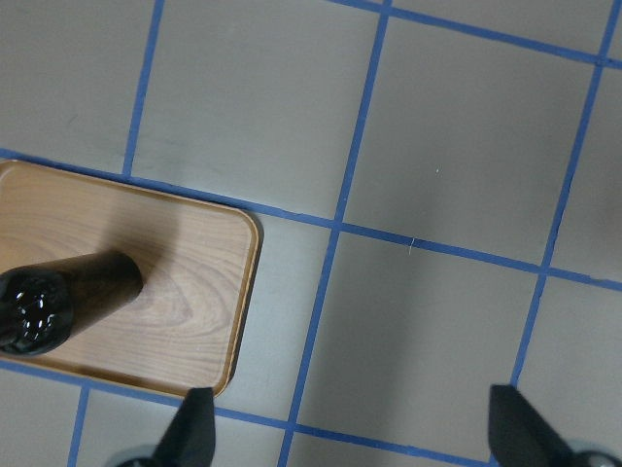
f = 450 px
the camera and the spot at <591, 89> more than 80 centimeters apart? no
Quick check: how far is the spot at <357, 378> from the spot at <591, 89>? 41.9 centimeters
How far into the scene is the spot at <357, 378>, counting from the camera? 52.1 centimeters
